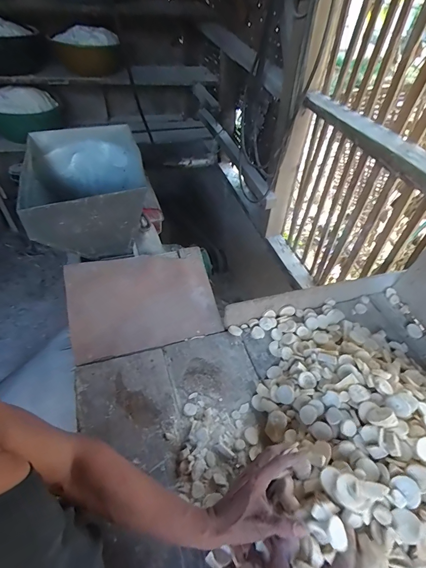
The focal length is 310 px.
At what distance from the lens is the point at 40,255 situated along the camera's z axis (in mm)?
1974

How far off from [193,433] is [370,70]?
1028 millimetres

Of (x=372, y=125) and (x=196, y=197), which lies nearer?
(x=372, y=125)

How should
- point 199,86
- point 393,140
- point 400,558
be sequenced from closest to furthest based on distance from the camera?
point 400,558, point 393,140, point 199,86

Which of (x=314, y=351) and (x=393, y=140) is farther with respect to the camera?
(x=393, y=140)

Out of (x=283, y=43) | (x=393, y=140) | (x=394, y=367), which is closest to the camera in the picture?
(x=394, y=367)

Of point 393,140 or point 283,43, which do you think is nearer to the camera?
point 393,140

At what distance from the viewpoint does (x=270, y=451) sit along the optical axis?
472mm

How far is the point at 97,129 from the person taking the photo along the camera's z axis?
2.299ft

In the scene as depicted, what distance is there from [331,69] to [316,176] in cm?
34.0

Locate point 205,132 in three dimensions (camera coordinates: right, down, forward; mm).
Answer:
(-52, -1013, 2059)

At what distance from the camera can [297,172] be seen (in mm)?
1262

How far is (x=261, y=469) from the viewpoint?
434mm

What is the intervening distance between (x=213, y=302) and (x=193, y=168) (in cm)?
124.9

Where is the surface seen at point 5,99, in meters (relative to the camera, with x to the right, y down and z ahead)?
(-1.147, -1.018, 1.701)

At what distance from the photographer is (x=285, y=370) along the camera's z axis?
629 mm

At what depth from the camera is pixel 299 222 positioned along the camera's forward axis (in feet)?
4.407

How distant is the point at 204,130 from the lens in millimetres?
2061

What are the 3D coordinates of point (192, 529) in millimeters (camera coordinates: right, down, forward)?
(-26, 313, 392)

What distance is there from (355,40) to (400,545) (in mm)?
1137

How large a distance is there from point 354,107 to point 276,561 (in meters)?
1.076

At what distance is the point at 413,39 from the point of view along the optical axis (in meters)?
0.739

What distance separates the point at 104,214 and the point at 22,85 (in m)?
1.649
